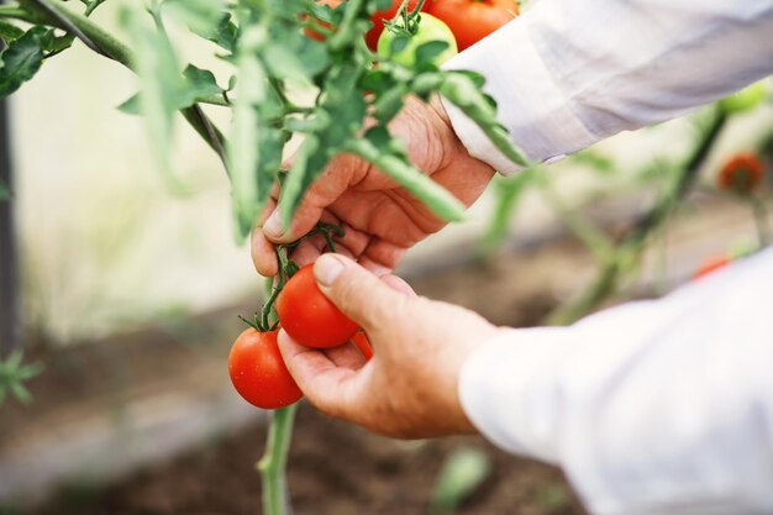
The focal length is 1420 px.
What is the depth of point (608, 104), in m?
1.19
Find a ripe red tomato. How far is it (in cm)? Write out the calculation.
Position in the image: (311, 313)
Endpoints: (287, 284), (338, 345)
Apparent size = sqrt((338 - 287)^2 + (345 - 284)^2) = 80 px
True size ≈ 5.9 cm
Distance from the camera = focal length * true size / apparent size = 1420 * 5.9 / 80 = 104.7 cm
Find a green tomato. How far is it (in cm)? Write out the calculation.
Position in the image: (419, 40)
Endpoints: (377, 48), (452, 36)
Apparent size = sqrt((452 - 377)^2 + (48 - 36)^2) = 76 px
True size ≈ 5.8 cm
Distance from the camera = focal length * true size / apparent size = 1420 * 5.8 / 76 = 108.4 cm
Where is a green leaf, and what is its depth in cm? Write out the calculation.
Position in the image: (246, 132)
Endpoints: (243, 238), (251, 26)
Apparent size = sqrt((251 - 243)^2 + (238 - 26)^2) = 212 px
True size ≈ 12.2 cm
Distance from the camera = focal length * true size / apparent size = 1420 * 12.2 / 212 = 81.7 cm
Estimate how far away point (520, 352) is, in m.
0.99
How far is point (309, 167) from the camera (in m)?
0.86
